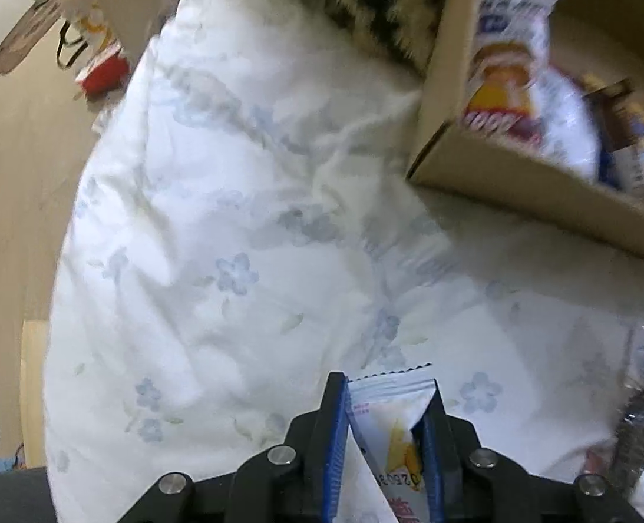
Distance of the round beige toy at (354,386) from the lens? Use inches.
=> I can't spot any round beige toy.
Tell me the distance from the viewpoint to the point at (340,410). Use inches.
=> Along the camera's viewing axis, the point at (340,410) is 3.7 in out.
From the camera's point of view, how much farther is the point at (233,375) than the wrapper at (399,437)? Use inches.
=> The distance from the camera to the point at (233,375) exceeds that to the wrapper at (399,437) by 2.8 in.
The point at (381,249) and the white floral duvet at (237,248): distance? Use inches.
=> From the point at (381,249) to the white floral duvet at (237,248) it is 2.8 in.
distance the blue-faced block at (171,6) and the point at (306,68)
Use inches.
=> I can't tell, because I don't see any blue-faced block.
